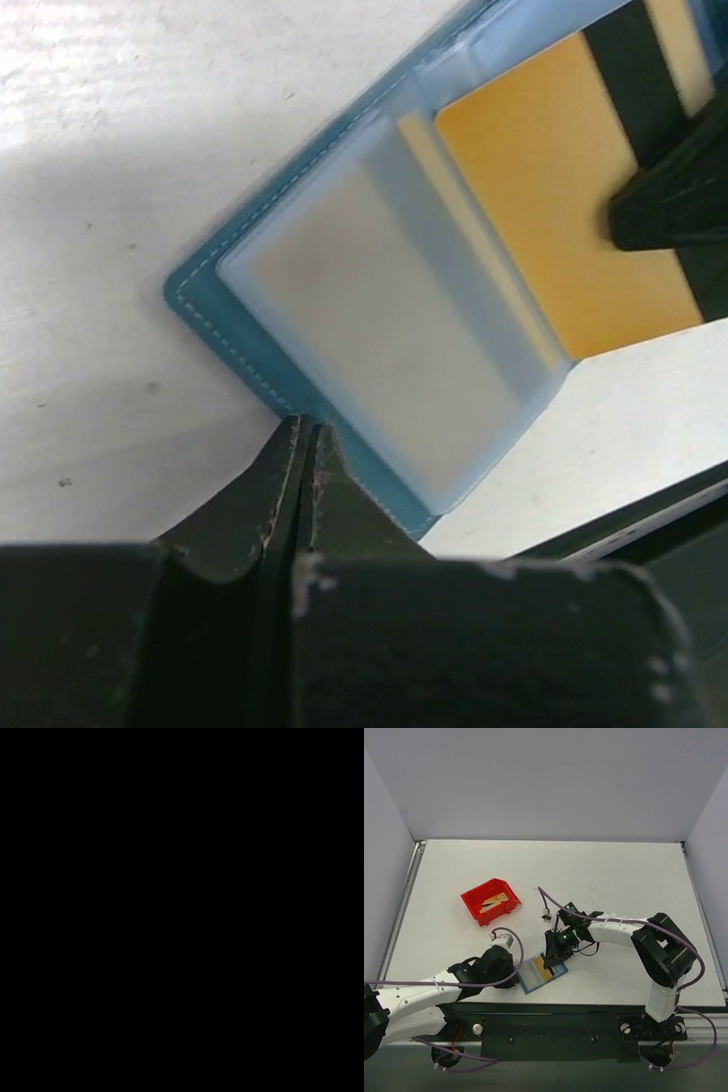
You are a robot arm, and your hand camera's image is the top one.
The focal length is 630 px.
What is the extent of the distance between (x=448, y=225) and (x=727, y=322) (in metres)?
0.13

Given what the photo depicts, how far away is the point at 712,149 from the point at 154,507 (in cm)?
14.7

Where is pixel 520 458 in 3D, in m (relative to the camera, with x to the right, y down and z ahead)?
(0.049, 0.029, 0.198)

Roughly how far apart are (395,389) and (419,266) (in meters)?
0.03

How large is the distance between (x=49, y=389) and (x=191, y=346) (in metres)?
0.03

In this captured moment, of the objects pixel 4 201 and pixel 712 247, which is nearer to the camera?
pixel 4 201

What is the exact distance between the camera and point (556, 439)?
203 millimetres

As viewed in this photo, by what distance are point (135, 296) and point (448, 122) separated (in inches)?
3.28

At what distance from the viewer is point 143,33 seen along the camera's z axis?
0.12 m

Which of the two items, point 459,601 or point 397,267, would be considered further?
point 397,267

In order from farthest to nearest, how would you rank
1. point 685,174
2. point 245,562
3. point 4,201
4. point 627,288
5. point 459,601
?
point 627,288 > point 685,174 > point 4,201 > point 245,562 > point 459,601

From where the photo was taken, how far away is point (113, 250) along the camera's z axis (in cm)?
12.8

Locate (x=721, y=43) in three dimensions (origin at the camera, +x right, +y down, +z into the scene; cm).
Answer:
(8.8, -7.9, 15.7)

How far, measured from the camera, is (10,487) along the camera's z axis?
0.433 ft

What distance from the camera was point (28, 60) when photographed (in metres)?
0.11

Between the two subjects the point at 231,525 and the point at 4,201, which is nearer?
the point at 231,525

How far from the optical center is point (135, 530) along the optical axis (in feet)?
0.48

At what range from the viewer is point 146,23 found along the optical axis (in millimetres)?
119

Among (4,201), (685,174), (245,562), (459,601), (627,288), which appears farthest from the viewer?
(627,288)

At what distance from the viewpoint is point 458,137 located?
5.95 inches

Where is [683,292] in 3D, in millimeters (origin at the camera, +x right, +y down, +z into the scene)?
(81, -18, 163)

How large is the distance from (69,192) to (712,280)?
0.499 feet

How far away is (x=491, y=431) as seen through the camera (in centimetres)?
18.3
